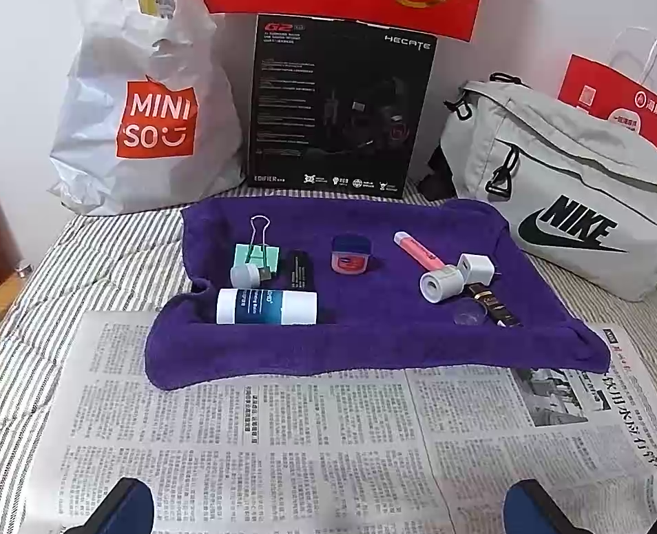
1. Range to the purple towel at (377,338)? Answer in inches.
Approx. 11.8 inches
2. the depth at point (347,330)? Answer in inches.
Approx. 11.7 inches
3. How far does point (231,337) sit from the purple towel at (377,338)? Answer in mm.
Approx. 104 millimetres
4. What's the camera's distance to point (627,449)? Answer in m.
Approx. 0.267 metres
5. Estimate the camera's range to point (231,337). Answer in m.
Approx. 0.284 metres
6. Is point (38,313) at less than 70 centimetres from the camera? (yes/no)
Yes
